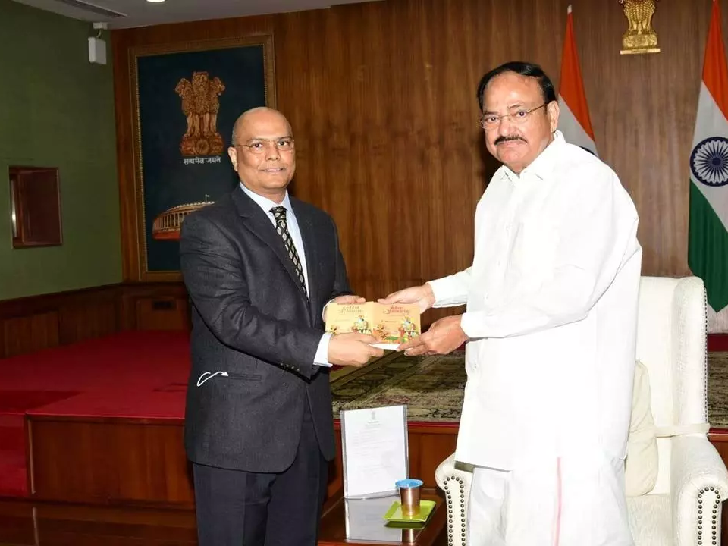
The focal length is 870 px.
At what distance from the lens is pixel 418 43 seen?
773cm

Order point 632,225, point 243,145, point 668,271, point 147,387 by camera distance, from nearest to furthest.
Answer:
point 632,225 → point 243,145 → point 147,387 → point 668,271

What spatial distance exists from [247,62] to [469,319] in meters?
6.65

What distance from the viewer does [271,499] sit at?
7.91ft

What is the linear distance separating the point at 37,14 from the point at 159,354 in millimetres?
3274

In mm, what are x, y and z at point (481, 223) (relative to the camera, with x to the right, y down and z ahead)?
(300, -127, 2210)

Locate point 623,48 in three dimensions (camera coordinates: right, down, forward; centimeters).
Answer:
(214, -184, 708)

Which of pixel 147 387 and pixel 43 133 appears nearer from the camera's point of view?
pixel 147 387

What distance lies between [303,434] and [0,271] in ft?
18.2

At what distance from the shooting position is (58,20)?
7922 millimetres

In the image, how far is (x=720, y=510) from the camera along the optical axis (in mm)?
2406

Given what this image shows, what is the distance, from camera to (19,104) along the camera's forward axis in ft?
24.3

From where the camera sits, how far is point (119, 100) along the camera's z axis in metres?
8.71

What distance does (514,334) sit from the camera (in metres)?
1.98

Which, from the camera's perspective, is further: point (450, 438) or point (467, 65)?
point (467, 65)

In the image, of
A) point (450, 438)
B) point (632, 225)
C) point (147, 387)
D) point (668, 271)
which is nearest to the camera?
point (632, 225)

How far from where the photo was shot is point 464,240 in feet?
25.3

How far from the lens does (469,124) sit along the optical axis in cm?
758

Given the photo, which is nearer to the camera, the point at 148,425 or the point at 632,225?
the point at 632,225

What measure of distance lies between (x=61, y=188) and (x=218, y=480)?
6.16 meters

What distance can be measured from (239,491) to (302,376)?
34cm

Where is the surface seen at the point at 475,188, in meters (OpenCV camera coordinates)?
(0.99, -0.74, 7.61)

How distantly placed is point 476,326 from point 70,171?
677cm
